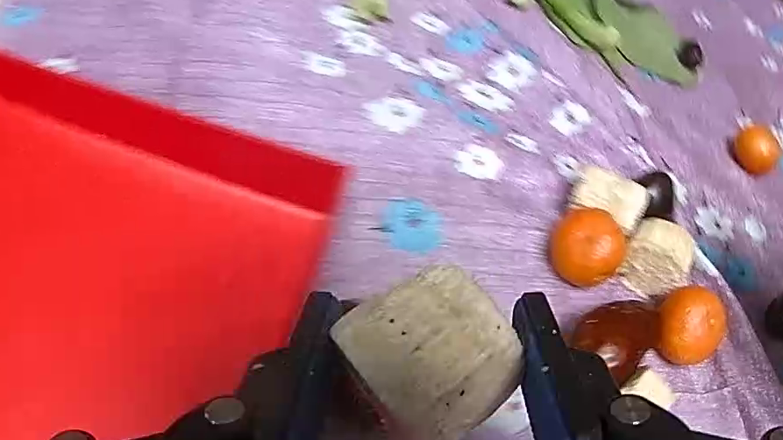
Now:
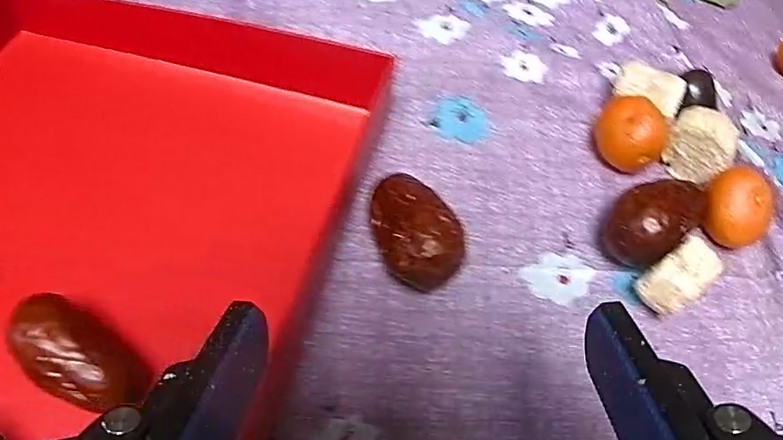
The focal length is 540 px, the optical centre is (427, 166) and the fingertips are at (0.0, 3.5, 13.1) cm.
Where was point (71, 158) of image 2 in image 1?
out of view
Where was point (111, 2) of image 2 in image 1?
[41, 69]
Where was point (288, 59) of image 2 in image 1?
[229, 153]
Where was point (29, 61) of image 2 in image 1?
out of view
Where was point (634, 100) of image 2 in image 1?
[593, 213]
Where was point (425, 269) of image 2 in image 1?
[375, 403]
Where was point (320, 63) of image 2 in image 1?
[263, 162]
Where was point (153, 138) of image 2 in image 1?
[84, 234]
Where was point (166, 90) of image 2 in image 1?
[97, 174]
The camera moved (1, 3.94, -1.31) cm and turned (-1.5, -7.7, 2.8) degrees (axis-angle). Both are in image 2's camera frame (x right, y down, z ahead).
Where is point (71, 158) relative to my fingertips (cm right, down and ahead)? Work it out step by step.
Same point in image 1: out of view, so can't triangulate
Depth ≈ 19.7 cm
Right of the camera ≈ -15.4 cm
Down from the camera ≈ -0.4 cm
From the fingertips = (right, down, depth) - fingertips = (-15.4, -0.4, 19.7) - (0.0, 3.5, 13.1) = (-15.4, -3.9, 6.6) cm
Is that point where the fingertips would close? no
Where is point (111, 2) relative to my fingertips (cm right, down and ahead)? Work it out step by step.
Same point in image 1: (41, 69)
Lens distortion: too large to triangulate
Depth ≈ 21.8 cm
Right of the camera ≈ -15.1 cm
Down from the camera ≈ -7.9 cm
From the fingertips = (right, down, depth) - fingertips = (-15.1, -7.9, 21.8) - (0.0, 3.5, 13.1) = (-15.1, -11.4, 8.7) cm
Is that point where the fingertips would close? no
